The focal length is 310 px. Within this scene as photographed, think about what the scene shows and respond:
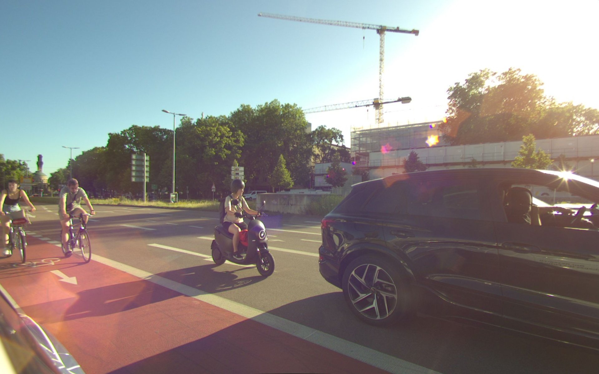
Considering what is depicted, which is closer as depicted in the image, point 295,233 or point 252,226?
point 252,226

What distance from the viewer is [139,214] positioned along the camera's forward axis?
20772 millimetres

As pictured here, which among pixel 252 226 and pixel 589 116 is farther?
pixel 589 116

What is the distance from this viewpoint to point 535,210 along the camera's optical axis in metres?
3.30

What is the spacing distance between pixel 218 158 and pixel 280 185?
29.0 m

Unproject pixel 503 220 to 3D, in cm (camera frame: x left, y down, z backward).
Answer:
(-182, 30, -271)

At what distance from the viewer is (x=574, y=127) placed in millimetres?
51598

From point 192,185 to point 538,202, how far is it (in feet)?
247

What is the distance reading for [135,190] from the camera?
7117 cm

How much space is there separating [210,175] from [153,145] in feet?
71.5

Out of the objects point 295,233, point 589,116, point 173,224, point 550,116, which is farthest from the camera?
point 589,116

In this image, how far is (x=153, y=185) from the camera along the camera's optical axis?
65214 millimetres

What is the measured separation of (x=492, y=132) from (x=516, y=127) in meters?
3.40

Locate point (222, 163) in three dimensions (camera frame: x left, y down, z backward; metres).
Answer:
(16.30, -4.91, -70.22)

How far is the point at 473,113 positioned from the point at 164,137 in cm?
6744

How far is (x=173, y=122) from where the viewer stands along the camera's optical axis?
28927mm

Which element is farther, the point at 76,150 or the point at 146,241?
the point at 76,150

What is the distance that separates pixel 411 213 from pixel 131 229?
12.3 m

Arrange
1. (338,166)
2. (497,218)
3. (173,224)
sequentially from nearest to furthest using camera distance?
(497,218) → (173,224) → (338,166)

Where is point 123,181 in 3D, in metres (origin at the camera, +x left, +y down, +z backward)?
(38.83, -0.89, -70.34)

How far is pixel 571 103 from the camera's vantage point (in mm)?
54058

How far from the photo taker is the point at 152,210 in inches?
975

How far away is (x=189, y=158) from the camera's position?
71894 millimetres
